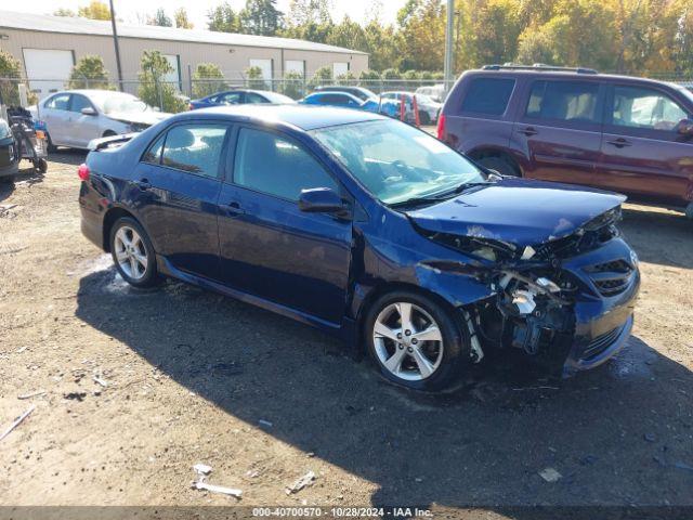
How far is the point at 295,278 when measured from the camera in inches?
161

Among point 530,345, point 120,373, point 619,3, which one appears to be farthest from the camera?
point 619,3

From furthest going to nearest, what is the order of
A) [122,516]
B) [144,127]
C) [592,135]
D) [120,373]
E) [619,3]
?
[619,3], [144,127], [592,135], [120,373], [122,516]

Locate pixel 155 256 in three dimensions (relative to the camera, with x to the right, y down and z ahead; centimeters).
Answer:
(-167, -3, 509)

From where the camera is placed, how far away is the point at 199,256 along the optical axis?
184 inches

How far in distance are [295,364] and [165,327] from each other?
1.26 m

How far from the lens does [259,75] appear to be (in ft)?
130

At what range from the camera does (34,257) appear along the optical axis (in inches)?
254

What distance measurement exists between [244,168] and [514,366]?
238cm

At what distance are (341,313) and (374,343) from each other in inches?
11.8

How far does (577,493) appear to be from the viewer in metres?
2.84

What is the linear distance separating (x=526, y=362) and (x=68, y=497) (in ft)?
8.37

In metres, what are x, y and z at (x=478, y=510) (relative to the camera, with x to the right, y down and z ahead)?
(0.62, 1.18, 2.73)

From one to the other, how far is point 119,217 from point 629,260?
14.0ft

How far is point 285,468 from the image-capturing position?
3047 millimetres

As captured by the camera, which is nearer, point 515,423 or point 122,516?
point 122,516

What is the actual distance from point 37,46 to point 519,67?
105 feet

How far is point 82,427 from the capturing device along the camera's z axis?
3.42 m

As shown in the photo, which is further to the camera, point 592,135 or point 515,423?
point 592,135

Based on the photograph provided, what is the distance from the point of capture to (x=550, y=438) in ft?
10.7

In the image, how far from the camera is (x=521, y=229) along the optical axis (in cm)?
328

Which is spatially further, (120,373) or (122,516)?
(120,373)

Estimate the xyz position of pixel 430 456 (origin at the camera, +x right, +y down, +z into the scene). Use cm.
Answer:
(45, 105, 311)
